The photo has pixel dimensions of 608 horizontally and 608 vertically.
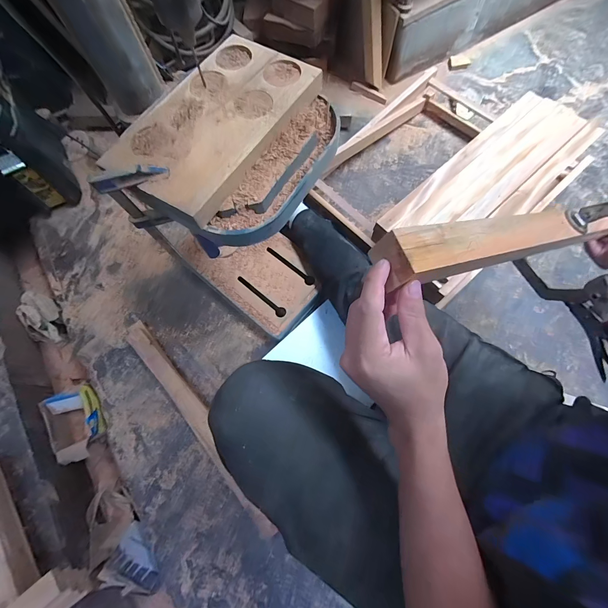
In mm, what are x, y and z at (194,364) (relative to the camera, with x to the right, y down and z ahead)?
(-282, 155, 770)

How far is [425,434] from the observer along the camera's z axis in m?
0.247

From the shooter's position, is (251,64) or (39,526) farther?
(39,526)

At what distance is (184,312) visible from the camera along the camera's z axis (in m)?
0.833

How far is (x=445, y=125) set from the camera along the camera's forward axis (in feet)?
3.406

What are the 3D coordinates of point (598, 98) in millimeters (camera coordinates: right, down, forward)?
(1064, -742, 1078)

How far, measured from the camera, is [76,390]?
0.806m

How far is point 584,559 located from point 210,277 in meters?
0.778

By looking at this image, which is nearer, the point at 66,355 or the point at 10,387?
the point at 10,387

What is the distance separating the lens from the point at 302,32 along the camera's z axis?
1030 millimetres

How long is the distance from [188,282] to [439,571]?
80.6 centimetres

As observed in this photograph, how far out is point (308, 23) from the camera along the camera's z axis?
100.3 cm

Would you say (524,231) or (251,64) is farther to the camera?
(251,64)

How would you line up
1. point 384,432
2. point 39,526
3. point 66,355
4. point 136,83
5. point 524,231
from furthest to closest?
1. point 66,355
2. point 39,526
3. point 136,83
4. point 384,432
5. point 524,231

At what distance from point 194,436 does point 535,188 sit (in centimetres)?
101.6

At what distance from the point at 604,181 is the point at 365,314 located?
1.223 metres

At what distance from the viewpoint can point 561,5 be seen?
1.284 meters

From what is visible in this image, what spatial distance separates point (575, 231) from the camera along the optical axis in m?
0.383

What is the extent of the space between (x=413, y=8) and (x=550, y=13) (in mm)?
845

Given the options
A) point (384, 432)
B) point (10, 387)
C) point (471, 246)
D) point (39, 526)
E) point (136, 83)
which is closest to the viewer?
point (471, 246)

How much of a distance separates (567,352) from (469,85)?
39.03 inches

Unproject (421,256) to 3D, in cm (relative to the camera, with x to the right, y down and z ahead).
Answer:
(9.2, -3.8, 23.5)

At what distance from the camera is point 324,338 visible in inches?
30.79
